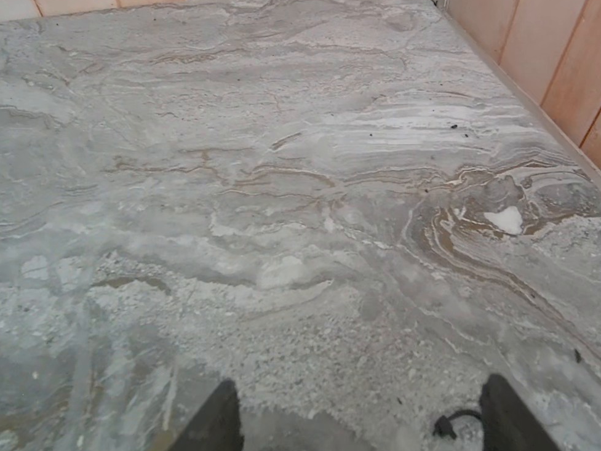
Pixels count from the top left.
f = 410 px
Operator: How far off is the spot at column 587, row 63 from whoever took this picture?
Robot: Approx. 29.5 centimeters.
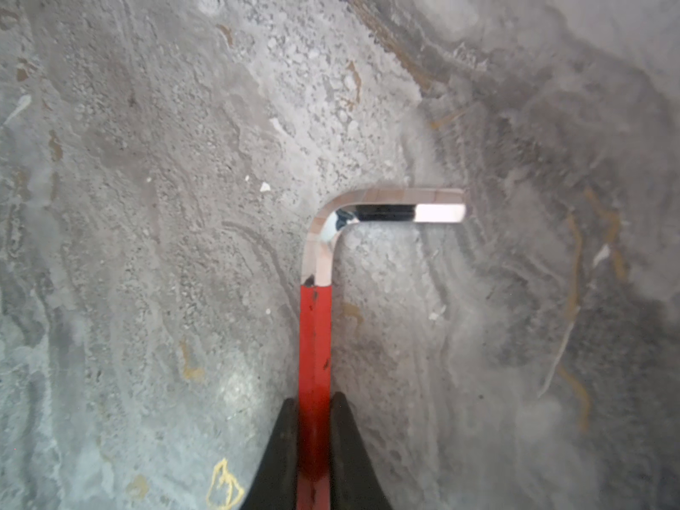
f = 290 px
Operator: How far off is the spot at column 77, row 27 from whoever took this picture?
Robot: Approx. 10.2 centimeters.
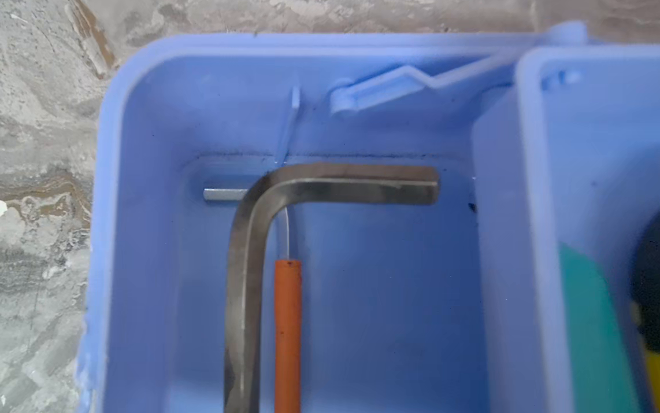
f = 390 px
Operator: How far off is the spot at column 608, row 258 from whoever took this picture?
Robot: Approx. 11.0 centimeters.
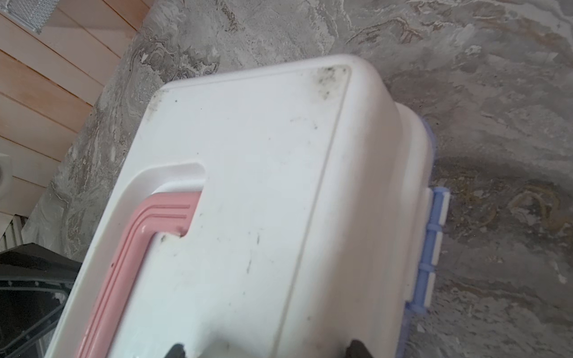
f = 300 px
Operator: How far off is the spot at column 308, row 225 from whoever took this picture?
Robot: Approx. 9.0 centimeters.
